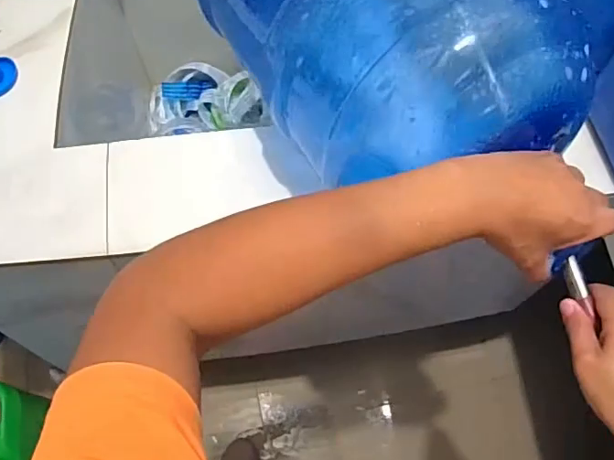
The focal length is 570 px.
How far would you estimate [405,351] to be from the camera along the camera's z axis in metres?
1.444

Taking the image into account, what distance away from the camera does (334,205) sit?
324mm

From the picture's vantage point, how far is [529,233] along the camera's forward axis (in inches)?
13.66

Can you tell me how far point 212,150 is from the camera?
1.897 ft

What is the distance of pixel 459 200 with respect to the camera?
1.089ft

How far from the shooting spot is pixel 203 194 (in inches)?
22.40

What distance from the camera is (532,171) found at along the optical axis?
348 mm

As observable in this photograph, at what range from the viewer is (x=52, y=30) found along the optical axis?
641 mm

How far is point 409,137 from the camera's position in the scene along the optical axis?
0.375 meters
